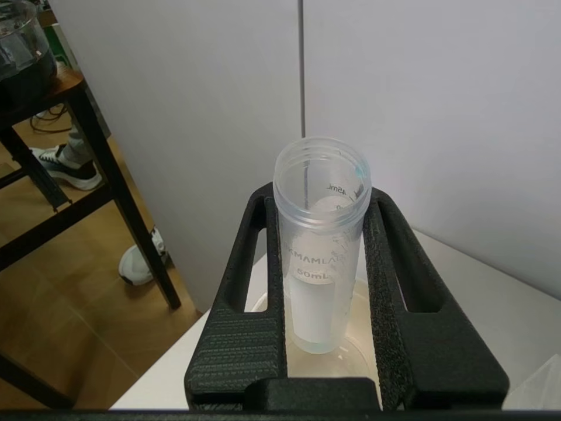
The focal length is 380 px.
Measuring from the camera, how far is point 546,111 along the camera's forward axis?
216mm

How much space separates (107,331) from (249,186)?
0.91 m

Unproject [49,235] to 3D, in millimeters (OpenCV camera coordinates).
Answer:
(-441, 47, 725)

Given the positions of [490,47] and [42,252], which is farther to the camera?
[42,252]

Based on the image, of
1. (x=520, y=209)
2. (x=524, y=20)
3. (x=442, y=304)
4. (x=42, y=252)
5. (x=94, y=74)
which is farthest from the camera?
(x=42, y=252)

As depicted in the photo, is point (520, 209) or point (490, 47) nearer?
point (490, 47)

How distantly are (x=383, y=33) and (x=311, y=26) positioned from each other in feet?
0.19

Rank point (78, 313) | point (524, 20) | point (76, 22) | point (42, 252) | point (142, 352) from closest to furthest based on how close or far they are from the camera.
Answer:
point (524, 20) → point (76, 22) → point (142, 352) → point (78, 313) → point (42, 252)

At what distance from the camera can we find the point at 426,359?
0.07 metres

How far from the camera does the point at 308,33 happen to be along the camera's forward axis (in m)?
0.29

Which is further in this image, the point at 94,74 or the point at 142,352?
the point at 142,352

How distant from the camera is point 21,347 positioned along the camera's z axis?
1147mm

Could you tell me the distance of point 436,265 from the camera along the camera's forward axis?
0.32 m

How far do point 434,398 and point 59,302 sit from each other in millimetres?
1424

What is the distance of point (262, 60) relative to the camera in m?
0.34

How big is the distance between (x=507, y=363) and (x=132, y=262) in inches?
46.87

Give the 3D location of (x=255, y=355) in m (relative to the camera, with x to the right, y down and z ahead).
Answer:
(-0.005, 0.027, 0.071)

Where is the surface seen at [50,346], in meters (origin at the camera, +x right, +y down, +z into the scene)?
(-0.690, 0.408, 1.141)

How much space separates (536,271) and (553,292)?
2.2cm

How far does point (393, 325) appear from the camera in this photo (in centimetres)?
7.7

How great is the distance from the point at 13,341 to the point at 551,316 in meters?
1.39

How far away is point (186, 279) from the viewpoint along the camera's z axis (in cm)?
105.6

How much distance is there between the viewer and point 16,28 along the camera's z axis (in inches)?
20.07
